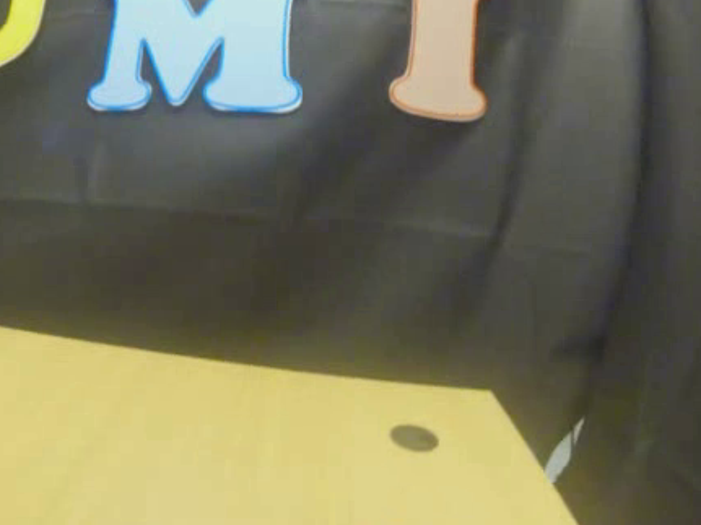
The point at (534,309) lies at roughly 0.753 m from the camera.
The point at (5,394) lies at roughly 0.466 m from the camera.
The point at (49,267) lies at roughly 0.713 m from the camera.
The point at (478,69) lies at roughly 0.705 m from the camera.
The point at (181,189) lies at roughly 0.711 m from the camera.
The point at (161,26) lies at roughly 0.673 m from the camera.
